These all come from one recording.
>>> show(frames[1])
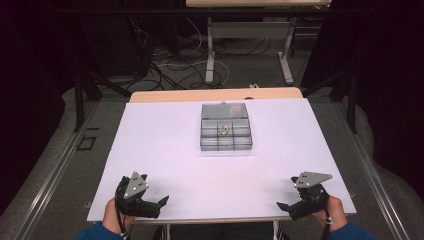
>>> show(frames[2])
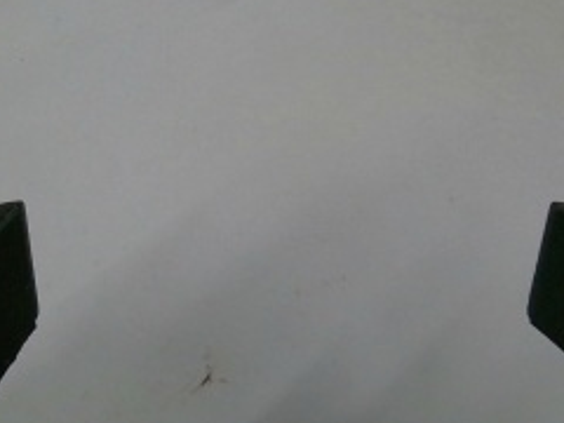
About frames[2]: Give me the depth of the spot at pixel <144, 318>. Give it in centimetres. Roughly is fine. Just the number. 16
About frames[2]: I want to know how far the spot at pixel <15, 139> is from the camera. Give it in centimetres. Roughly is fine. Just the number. 21
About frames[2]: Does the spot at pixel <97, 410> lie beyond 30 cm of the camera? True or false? False
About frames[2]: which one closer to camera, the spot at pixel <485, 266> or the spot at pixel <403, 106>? spot at pixel <485, 266>
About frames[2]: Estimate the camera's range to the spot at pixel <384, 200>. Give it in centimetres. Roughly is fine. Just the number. 19
